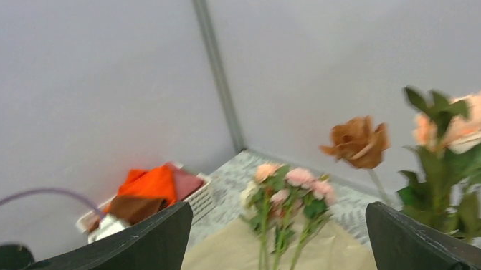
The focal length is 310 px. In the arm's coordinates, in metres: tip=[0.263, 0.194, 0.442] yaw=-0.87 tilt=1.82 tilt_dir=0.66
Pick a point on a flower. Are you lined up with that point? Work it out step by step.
Flower: at (360, 142)
Where the gripper would land, going straight down: below the picture
Gap right in the picture ≈ 0.055 m
Gap up in the picture ≈ 0.086 m
Picture right, in the arm's axes = (cos(yaw), sin(yaw)) = (cos(-0.87), sin(-0.87)) = (0.645, -0.764)
Picture up, in the arm's axes = (-sin(yaw), cos(yaw)) = (0.764, 0.645)
Move = gap right · picture right + gap up · picture up = 0.055 · (0.645, -0.764) + 0.086 · (0.764, 0.645) = (0.101, 0.013) m
Goal = tip + move = (0.263, 0.194) + (0.101, 0.013) = (0.364, 0.207) m
Length of the move = √(0.101² + 0.013²) = 0.102 m
Lined up (within 0.02 m)? 0.102 ≥ 0.02, so no
